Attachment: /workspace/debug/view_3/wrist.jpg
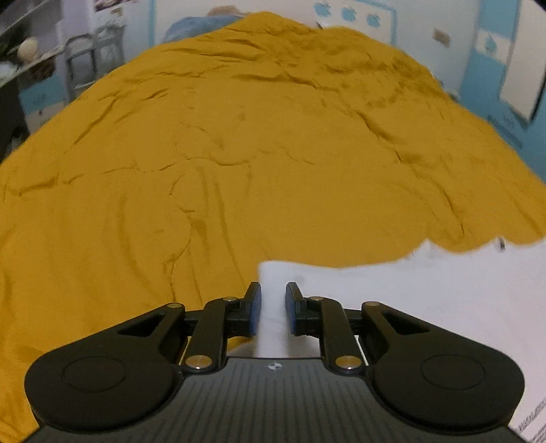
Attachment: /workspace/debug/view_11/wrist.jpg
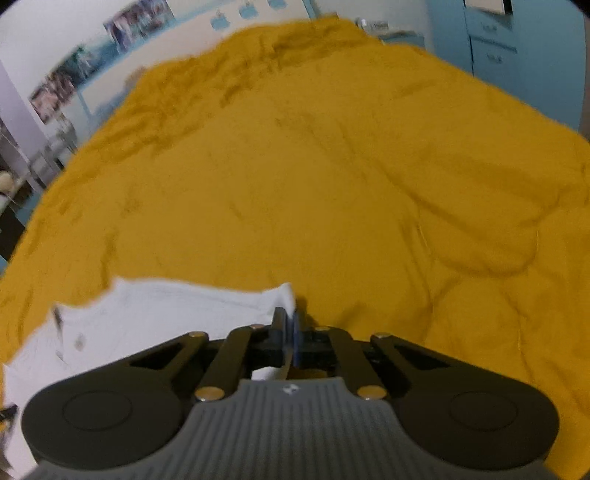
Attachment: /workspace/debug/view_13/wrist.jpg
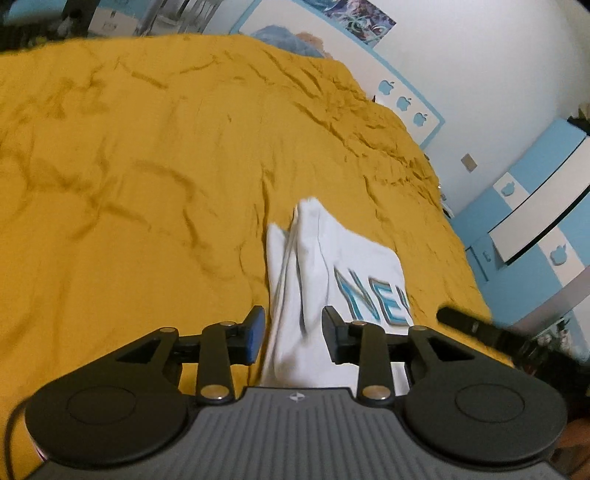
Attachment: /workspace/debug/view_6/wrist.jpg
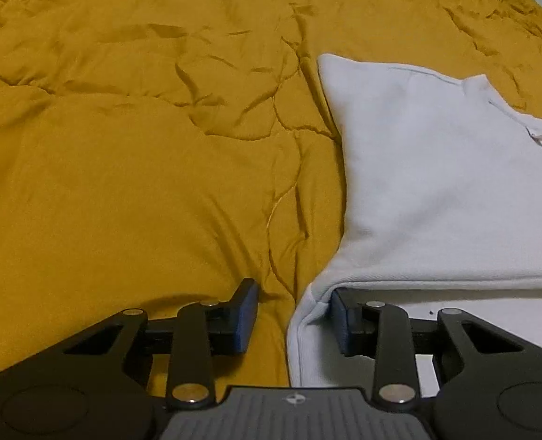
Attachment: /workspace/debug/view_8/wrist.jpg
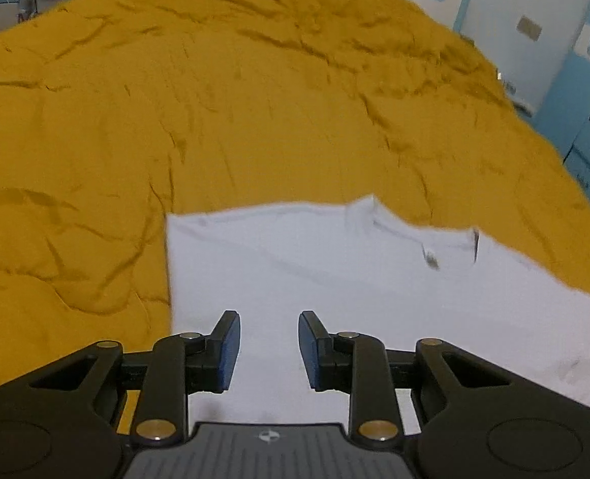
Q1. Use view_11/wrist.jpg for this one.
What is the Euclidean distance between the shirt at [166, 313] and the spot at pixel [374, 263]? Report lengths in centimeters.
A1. 18.0 centimeters

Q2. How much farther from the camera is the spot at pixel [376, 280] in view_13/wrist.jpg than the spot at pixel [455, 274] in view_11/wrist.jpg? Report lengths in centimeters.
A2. 23.5 centimeters

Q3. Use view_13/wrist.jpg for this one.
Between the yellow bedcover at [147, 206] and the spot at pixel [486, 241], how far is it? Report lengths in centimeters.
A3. 239.9 centimeters

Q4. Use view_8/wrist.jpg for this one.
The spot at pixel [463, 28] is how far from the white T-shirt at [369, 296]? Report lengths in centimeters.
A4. 201.6 centimeters

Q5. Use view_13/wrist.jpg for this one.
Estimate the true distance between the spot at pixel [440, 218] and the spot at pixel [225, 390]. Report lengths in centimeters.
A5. 141.4 centimeters

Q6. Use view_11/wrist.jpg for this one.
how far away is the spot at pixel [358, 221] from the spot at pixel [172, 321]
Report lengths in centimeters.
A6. 17.5 centimeters

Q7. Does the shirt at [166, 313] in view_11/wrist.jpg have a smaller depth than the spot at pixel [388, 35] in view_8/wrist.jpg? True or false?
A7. true

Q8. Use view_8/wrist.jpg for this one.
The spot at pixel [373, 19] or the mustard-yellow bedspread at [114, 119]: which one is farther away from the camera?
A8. the spot at pixel [373, 19]

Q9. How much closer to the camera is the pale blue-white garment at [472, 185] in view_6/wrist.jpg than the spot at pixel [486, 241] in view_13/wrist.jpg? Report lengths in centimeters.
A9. 167.6 centimeters

